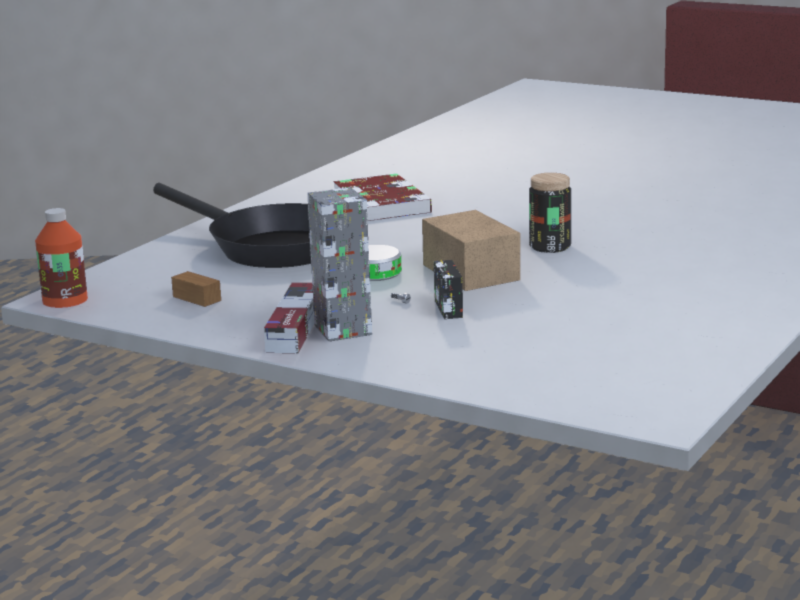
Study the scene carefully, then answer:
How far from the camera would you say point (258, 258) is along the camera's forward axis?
2.53 meters

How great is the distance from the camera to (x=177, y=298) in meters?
2.42

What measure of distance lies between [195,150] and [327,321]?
132.05 inches

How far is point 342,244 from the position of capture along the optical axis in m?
2.19

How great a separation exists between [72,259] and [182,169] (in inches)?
123.85

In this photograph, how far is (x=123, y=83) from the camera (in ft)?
17.65

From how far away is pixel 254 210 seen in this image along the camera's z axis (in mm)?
2714

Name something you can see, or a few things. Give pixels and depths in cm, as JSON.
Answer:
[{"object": "block", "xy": [196, 288], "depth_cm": 238.0}, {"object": "pan", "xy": [254, 230], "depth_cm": 270.5}]

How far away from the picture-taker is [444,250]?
2448mm

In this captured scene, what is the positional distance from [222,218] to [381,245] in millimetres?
312

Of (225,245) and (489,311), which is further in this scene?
(225,245)

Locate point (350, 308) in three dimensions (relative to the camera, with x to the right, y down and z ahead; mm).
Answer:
(-70, 12, 2223)

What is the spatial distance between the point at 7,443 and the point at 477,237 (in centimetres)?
212.3

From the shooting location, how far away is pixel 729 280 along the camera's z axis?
7.926 ft

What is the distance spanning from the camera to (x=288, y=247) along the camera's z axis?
251.0 cm

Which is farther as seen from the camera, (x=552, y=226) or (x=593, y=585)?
(x=593, y=585)

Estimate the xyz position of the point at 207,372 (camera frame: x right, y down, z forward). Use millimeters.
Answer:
(-556, 209, 4537)

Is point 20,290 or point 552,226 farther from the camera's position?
point 20,290
